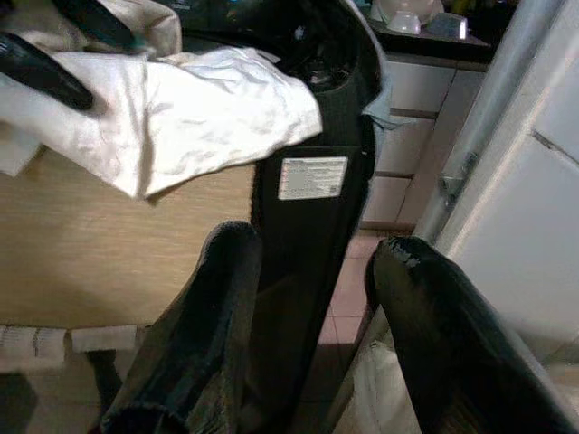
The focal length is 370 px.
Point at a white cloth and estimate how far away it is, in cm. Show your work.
Position in the image: (182, 117)
Edges: (28, 133), (313, 99)
Apparent span = √((313 - 28)² + (133 - 99)²) = 287 px
True span ≈ 21.2 cm
Depth = focal length × true span / apparent span = 370 × 21.2 / 287 = 27.3 cm
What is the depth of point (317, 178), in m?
0.35
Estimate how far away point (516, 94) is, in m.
0.27
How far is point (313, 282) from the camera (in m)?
0.46
